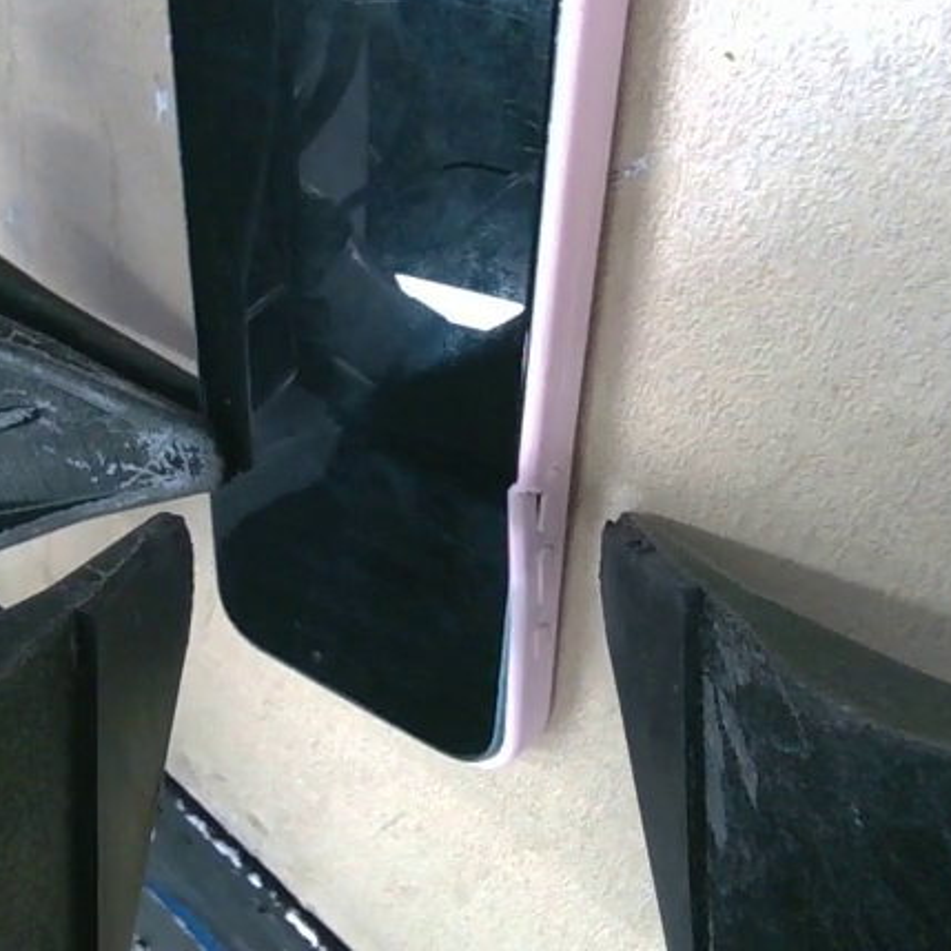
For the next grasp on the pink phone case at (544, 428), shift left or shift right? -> Right.
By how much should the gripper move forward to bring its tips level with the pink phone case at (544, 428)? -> 0.8 cm.
